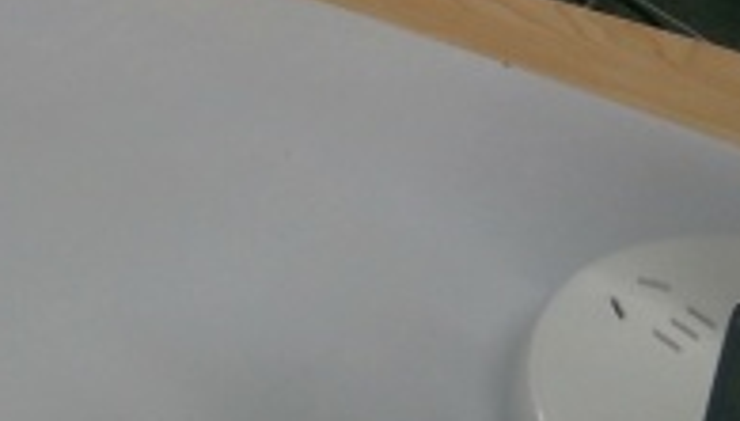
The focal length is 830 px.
Checking the spot at <426, 66> against the spot at <366, 252>, the one with less depth is the spot at <366, 252>.
Looking through the camera, the spot at <601, 77> is about 16 inches away.
In the comparison between the spot at <127, 96> and the spot at <320, 13>, the closer to the camera is the spot at <127, 96>.
The segment joining the spot at <654, 168> and the spot at <39, 17> has a length of 12 inches.
The nearer to the camera, of the spot at <654, 168> and the spot at <39, 17>, is the spot at <654, 168>.
